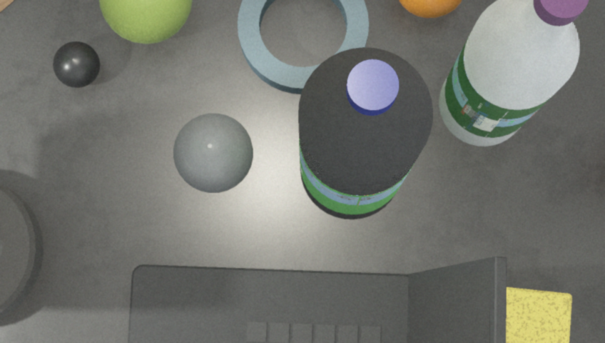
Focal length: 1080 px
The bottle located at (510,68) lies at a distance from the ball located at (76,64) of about 37.6cm.
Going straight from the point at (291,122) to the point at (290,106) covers 1.5cm.
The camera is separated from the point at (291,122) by 93.7cm.
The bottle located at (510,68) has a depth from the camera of 72.8cm.
